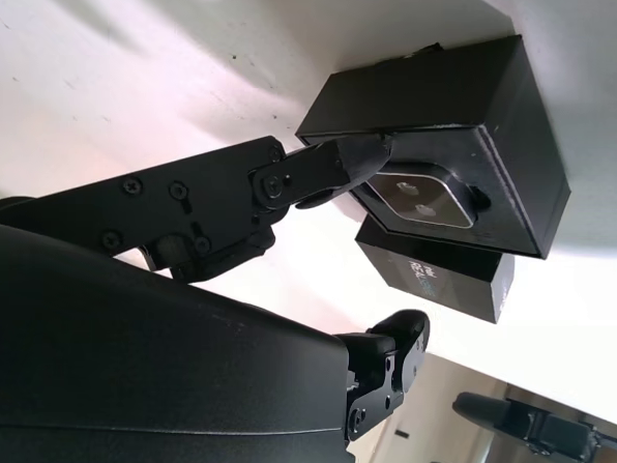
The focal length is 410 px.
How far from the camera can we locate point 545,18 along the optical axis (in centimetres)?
12.5

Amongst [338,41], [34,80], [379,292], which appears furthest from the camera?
[379,292]

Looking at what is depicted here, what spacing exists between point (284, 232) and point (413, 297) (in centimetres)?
19.1

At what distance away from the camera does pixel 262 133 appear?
0.977 feet

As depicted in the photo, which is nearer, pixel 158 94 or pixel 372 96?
pixel 372 96

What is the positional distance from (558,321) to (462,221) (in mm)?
250

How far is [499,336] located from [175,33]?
0.47m

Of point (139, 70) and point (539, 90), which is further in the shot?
point (139, 70)

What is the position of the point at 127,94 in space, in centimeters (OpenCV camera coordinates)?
(-15.7, -11.9, 35.7)

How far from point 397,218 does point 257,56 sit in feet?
0.37

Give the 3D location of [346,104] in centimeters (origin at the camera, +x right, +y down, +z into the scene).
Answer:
(1.6, -5.4, 17.2)

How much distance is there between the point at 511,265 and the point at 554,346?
211 mm

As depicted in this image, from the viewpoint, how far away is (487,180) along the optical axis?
5.75 inches

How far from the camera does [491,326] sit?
0.47 m

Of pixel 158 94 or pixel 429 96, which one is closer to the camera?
pixel 429 96

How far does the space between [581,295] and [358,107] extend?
0.23 meters

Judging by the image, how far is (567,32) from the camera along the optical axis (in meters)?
0.12

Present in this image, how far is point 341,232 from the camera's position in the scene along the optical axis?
428 millimetres

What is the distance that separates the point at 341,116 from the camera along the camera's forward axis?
0.559ft

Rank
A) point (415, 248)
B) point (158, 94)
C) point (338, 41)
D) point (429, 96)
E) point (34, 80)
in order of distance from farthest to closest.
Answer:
point (34, 80) > point (158, 94) > point (415, 248) > point (338, 41) > point (429, 96)

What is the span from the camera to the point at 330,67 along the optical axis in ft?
0.64

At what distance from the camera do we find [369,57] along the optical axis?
0.18m

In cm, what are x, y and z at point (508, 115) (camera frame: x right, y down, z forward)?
(6.6, -3.8, 13.3)
